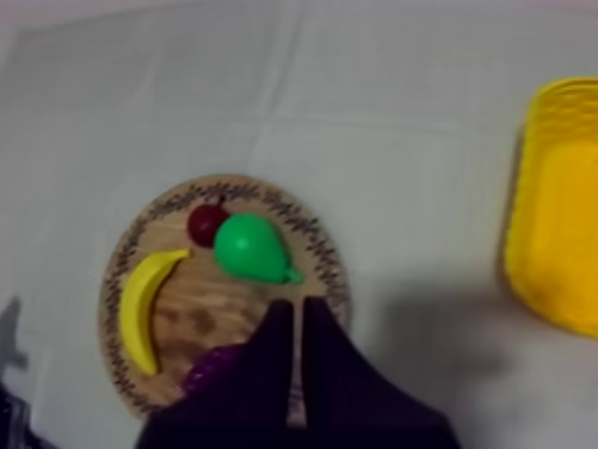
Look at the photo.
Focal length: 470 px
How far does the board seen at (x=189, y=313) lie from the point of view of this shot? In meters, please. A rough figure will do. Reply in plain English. The camera depth at the board seen at (x=189, y=313) is 0.50 m.
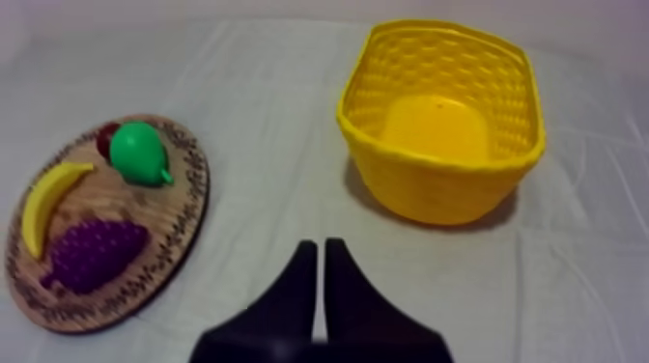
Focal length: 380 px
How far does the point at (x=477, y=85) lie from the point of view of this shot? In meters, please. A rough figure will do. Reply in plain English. The camera depth at the point at (x=477, y=85) is 0.43 m.
